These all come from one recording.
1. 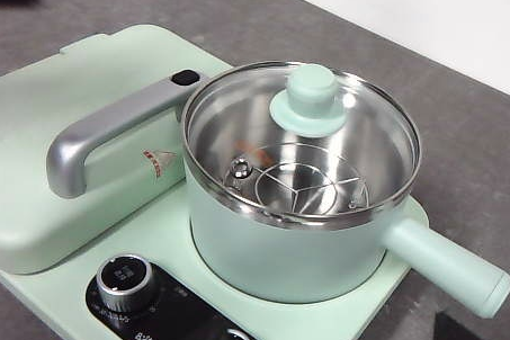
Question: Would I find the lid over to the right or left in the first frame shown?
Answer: right

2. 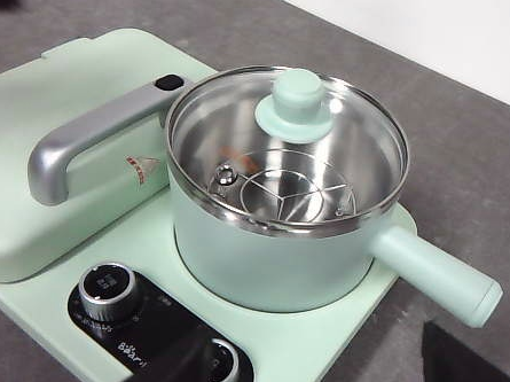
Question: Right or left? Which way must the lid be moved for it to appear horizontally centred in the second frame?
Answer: left

